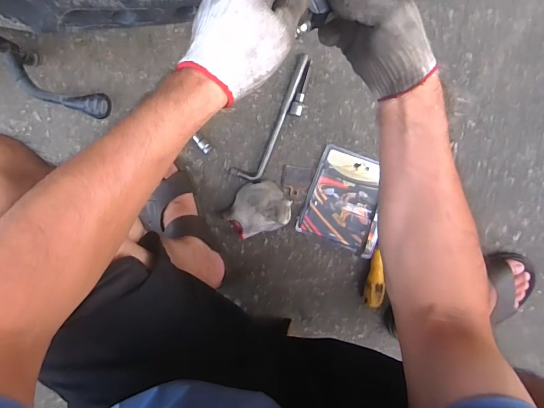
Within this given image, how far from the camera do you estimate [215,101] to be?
275 millimetres

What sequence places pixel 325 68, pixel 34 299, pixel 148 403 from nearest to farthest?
pixel 34 299 → pixel 148 403 → pixel 325 68

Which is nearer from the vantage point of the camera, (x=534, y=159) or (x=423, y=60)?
(x=423, y=60)

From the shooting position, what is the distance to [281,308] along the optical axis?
0.718 metres

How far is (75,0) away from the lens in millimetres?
311

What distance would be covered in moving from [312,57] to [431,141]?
0.345m

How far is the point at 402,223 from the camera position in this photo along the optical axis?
371 mm

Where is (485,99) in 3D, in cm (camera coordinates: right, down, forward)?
(36.2, -17.8, 63.4)

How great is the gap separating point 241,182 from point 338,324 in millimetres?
331

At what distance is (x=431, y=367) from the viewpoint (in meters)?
0.325

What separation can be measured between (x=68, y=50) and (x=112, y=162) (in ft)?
1.740

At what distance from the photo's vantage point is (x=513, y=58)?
2.032 feet

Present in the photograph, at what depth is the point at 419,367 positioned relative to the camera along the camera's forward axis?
0.341m

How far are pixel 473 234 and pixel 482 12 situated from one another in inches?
18.10

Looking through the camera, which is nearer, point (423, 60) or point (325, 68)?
point (423, 60)

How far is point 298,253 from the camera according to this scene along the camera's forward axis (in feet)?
2.276

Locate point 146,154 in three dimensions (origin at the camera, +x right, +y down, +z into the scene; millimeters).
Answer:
(-91, -36, 257)

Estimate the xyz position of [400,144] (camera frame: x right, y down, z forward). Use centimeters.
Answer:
(12.6, -5.9, 36.4)

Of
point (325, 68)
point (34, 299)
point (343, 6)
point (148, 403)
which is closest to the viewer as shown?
point (34, 299)

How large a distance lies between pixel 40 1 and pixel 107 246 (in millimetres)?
236

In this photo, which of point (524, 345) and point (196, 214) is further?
point (524, 345)

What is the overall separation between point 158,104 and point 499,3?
63.2cm

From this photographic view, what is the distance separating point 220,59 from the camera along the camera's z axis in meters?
0.268
